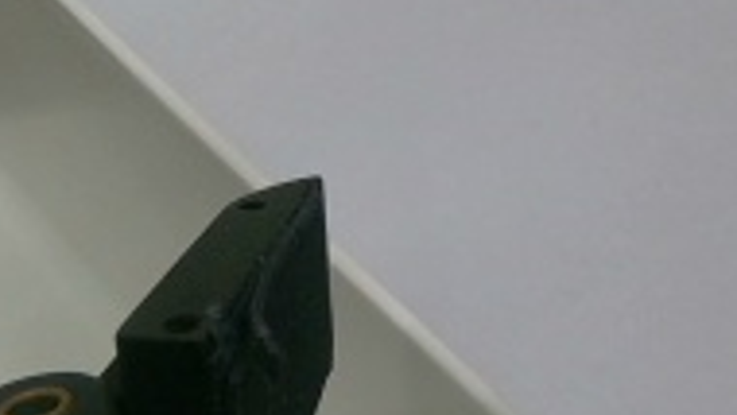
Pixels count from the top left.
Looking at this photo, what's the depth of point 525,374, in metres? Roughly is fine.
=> 0.24 metres
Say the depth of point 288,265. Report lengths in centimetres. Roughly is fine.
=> 9 centimetres
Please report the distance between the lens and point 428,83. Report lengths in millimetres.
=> 312 millimetres
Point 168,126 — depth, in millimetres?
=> 156 millimetres
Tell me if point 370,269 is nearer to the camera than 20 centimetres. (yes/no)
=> no
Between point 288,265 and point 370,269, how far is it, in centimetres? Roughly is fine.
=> 17 centimetres
